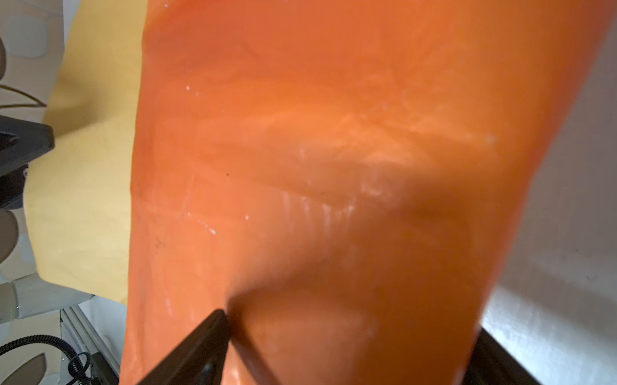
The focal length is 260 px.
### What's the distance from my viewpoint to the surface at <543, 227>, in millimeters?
91 millimeters

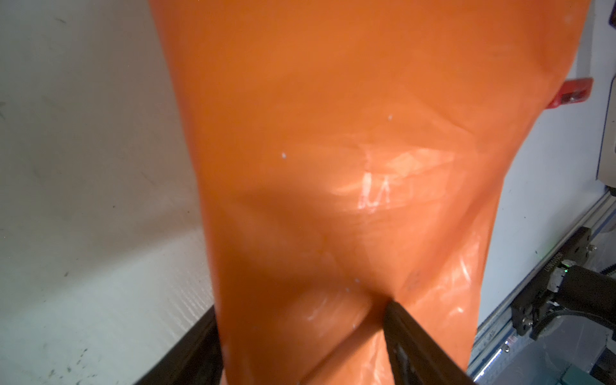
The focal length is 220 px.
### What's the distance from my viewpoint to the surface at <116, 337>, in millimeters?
123 millimeters

